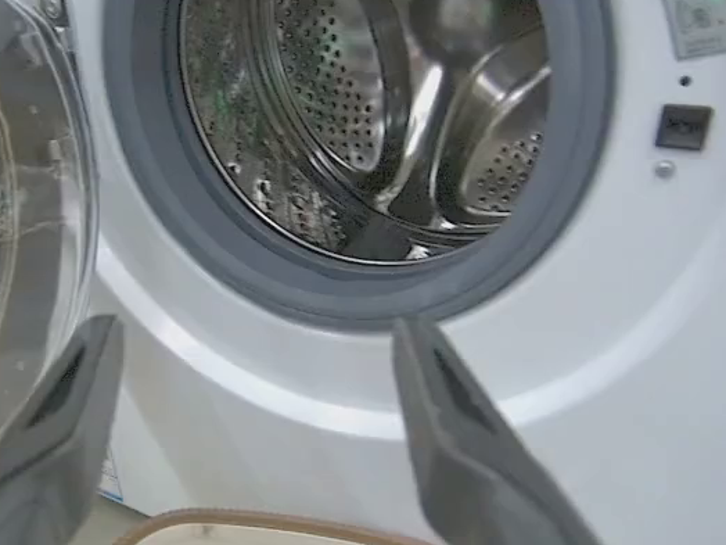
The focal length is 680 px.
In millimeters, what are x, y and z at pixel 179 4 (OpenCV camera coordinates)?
(-135, -198, 491)

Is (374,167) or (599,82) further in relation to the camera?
(374,167)

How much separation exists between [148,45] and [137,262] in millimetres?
177

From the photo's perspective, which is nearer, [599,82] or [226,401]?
[599,82]

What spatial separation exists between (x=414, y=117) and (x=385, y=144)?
54mm

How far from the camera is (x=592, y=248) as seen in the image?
0.411 meters

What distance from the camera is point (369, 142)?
2.782 feet

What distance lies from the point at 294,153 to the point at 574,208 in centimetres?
51.0

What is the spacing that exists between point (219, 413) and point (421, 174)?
1.300 feet

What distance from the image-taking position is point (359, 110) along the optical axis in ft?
2.740

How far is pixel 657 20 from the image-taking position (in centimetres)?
35.2

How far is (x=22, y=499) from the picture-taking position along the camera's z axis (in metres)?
0.071

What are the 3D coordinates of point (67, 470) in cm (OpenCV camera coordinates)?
(-3.6, 2.4, 7.8)

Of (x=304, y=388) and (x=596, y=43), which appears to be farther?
(x=304, y=388)

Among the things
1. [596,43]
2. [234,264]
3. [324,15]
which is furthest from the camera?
[324,15]

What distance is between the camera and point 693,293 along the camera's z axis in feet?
1.277

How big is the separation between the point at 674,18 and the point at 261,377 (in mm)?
368

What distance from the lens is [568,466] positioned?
1.497ft

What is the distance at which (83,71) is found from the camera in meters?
0.491

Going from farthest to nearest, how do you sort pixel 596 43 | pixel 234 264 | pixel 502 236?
pixel 234 264, pixel 502 236, pixel 596 43

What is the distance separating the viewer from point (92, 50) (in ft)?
1.583

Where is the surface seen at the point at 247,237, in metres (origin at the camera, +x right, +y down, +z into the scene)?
(-0.095, -0.029, 0.552)

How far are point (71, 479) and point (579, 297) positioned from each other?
0.382 meters
